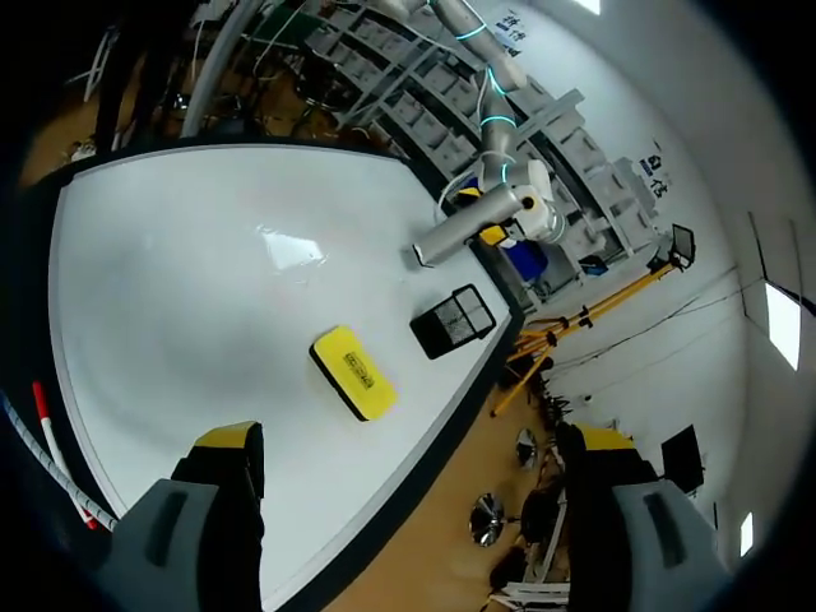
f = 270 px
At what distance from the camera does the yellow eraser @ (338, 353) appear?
Estimated at 28.9 centimetres.
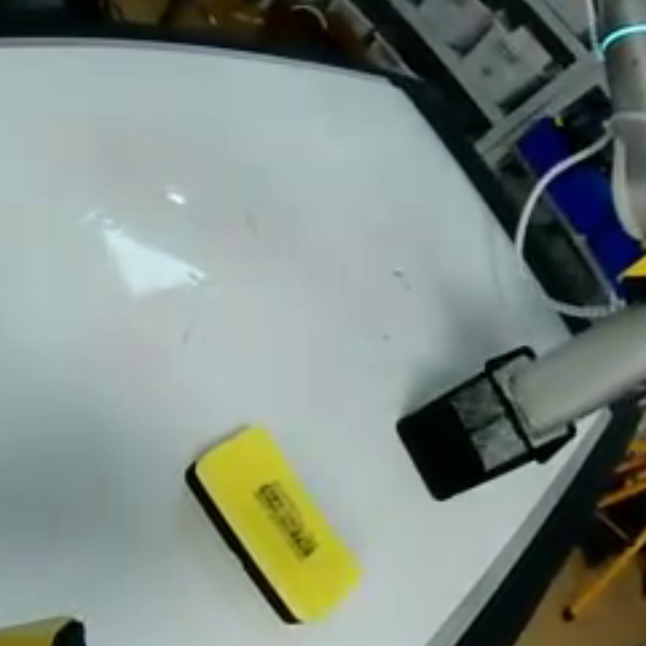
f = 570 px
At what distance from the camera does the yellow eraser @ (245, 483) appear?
Estimated at 29.5 centimetres.
